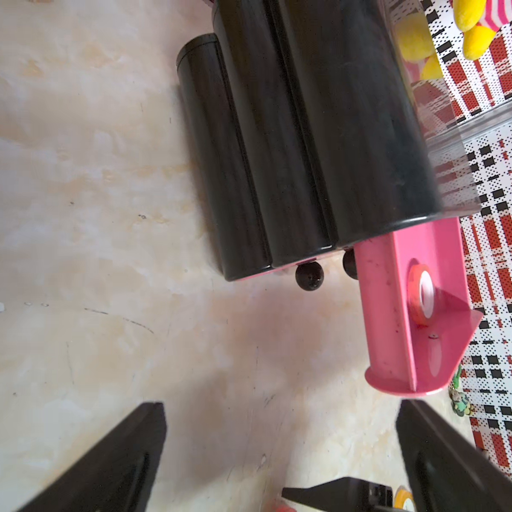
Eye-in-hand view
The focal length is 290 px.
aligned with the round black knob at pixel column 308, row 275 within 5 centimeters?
no
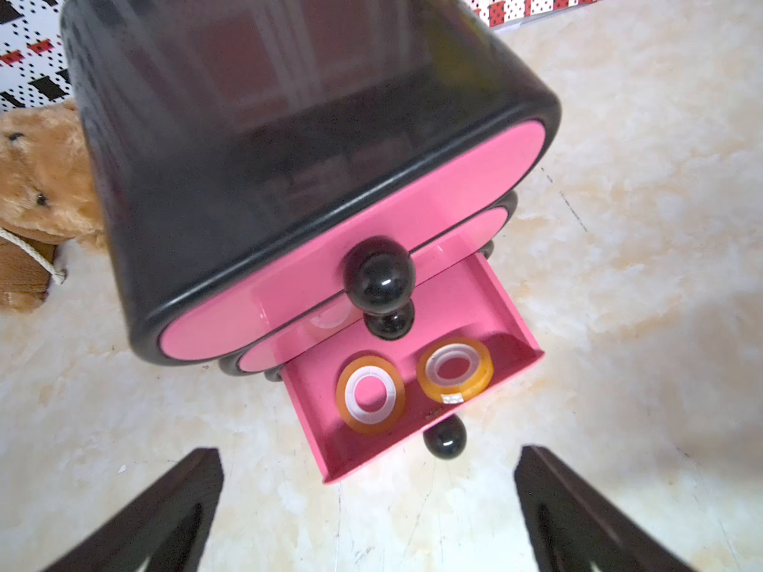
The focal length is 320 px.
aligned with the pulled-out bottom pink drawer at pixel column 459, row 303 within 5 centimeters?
no
